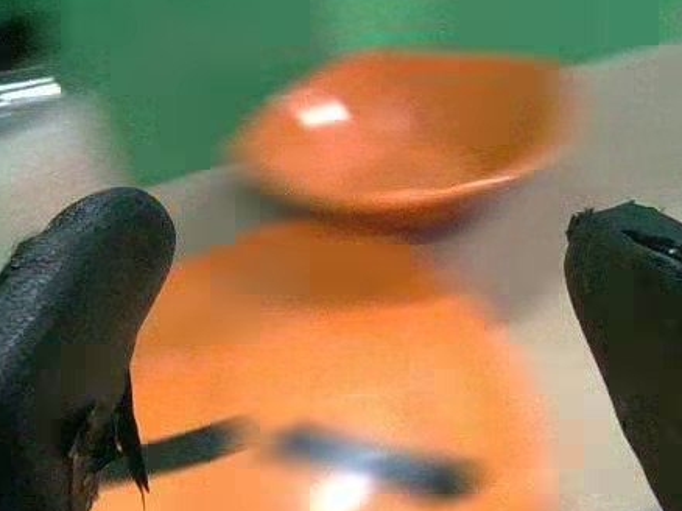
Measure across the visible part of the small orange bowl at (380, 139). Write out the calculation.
Actual size ≈ 18.8 cm
Edges: (239, 135), (559, 146)
Apparent size = √((559 - 239)² + (146 - 135)²) = 320 px
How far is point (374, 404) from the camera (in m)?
0.28
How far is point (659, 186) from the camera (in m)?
0.38
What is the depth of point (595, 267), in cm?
9.0
